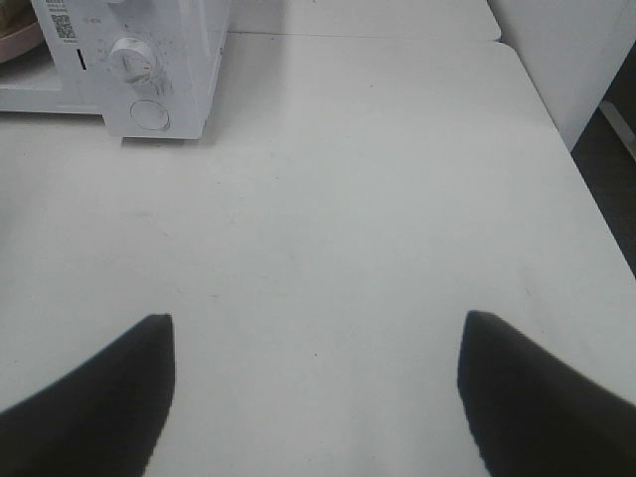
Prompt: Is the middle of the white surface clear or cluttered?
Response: Clear, nothing on it

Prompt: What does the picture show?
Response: A mostly bare white surface with part of a light grey device with a round knob at the top left, and two dark gripper fingers at the bottom.

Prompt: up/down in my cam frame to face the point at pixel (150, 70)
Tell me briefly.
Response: Up, as the camera sees it.

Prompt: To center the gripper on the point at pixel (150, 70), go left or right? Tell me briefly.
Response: Looks like left.

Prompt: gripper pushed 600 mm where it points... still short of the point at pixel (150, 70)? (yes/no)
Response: No.

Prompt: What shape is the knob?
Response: The knob is round.

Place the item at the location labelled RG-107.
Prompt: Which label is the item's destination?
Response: The item should go to RG-107.

